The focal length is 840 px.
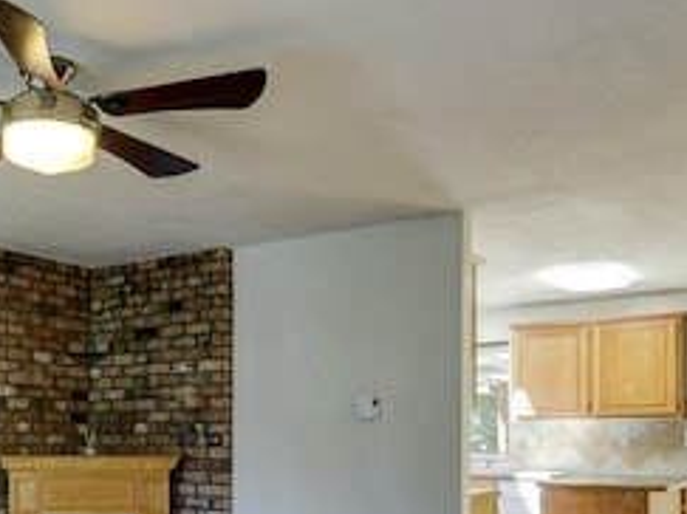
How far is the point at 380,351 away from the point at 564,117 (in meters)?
1.79

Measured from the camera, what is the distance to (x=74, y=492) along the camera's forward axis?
4659mm

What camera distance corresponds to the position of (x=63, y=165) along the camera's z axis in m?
2.50

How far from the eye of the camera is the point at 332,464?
474 centimetres

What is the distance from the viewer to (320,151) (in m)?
3.57

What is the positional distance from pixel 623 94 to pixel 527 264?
296 centimetres

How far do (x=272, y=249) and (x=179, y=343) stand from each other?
853 mm

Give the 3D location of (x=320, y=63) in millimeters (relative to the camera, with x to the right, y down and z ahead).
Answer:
(-91, -581, 2767)

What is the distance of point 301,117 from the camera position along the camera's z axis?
320cm

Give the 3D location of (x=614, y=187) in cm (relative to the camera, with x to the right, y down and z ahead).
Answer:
(120, -28, 434)

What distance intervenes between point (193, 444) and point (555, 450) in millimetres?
3785

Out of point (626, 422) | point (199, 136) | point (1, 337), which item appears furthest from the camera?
point (626, 422)

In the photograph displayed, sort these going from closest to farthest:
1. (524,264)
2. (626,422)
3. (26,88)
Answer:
(26,88), (524,264), (626,422)

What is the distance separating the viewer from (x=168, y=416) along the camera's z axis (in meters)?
5.25

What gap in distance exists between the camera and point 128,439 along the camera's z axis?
5357mm

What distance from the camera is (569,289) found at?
7112 mm

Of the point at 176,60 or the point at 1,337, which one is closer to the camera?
the point at 176,60

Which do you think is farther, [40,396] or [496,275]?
[496,275]

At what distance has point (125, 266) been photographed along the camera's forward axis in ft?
18.5

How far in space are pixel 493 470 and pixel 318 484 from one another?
3.39m

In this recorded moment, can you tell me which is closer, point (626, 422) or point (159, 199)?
point (159, 199)

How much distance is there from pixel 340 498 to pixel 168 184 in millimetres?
2013

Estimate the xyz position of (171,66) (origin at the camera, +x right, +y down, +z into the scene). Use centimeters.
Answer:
(-55, -58, 269)
